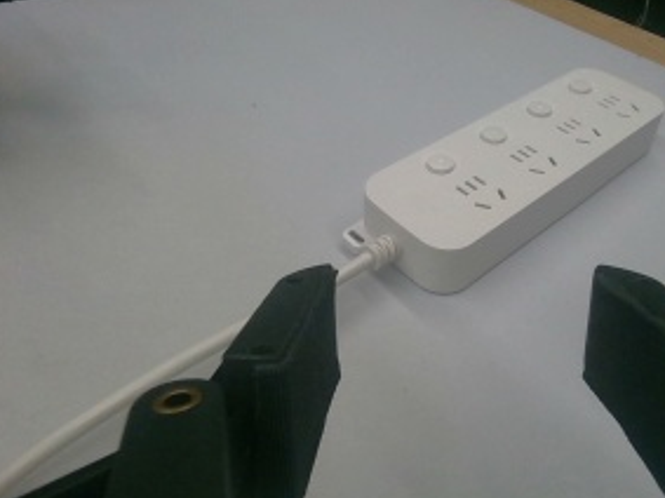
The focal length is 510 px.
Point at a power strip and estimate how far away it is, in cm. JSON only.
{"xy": [473, 193], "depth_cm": 25.2}
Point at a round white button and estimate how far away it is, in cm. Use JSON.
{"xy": [438, 163], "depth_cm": 26.5}
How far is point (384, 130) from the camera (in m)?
0.342
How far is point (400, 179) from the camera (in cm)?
25.8
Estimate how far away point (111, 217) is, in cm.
27.6
